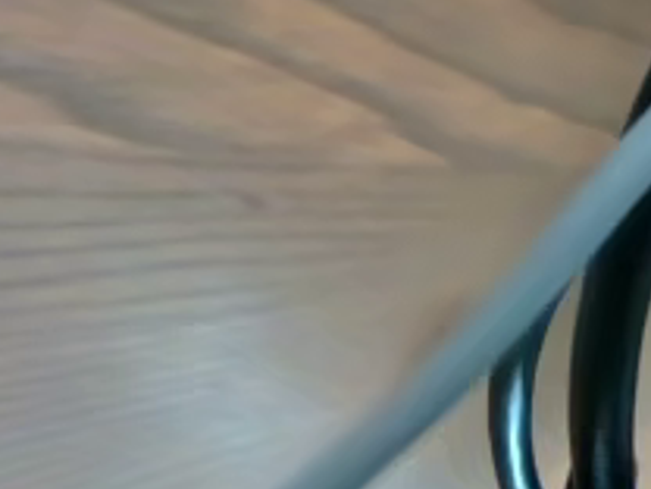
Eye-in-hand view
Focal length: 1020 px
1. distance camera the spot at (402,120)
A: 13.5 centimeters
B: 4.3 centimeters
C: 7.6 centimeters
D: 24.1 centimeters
D: 24.1 centimeters
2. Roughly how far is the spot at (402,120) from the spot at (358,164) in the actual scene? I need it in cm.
1.5 centimeters
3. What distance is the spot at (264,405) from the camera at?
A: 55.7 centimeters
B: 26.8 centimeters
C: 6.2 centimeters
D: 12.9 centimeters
B: 26.8 centimeters
